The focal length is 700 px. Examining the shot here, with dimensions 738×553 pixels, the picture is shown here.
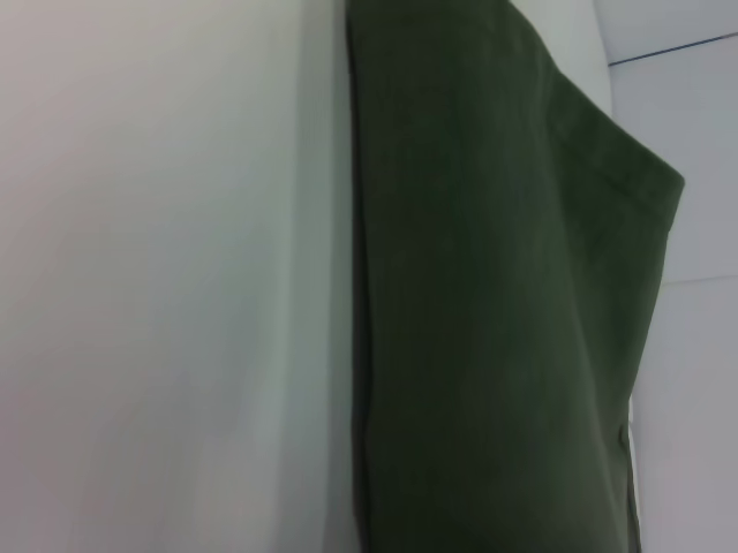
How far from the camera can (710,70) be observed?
1.003 meters

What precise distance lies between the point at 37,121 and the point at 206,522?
0.081 metres

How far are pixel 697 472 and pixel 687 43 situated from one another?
622 millimetres

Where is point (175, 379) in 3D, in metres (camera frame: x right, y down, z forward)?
(-0.036, 0.019, 0.137)

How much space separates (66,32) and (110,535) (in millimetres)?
87

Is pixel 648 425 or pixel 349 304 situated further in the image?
pixel 648 425

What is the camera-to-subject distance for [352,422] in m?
0.198

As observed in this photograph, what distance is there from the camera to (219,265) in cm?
15.4

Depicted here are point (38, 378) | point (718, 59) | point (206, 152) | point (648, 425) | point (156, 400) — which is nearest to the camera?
point (38, 378)

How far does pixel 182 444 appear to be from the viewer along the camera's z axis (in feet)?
0.448

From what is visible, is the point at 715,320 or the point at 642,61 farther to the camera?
the point at 642,61

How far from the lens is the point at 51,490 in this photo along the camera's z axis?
0.360ft

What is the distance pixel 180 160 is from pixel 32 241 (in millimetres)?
41

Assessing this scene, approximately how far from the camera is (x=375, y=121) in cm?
20.6

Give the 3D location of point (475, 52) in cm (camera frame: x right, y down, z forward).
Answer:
(3.3, -6.7, 20.5)

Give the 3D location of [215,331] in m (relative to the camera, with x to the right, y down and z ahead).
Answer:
(-0.031, 0.011, 0.150)

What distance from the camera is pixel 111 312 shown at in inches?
4.92

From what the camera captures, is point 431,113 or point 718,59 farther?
point 718,59

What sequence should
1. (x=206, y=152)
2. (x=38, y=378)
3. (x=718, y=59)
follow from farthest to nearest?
(x=718, y=59) > (x=206, y=152) > (x=38, y=378)

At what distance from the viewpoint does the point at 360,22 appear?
0.217 metres

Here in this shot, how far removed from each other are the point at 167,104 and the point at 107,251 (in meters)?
0.037

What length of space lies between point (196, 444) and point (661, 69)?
1.077 metres

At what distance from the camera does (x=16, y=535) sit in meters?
0.104
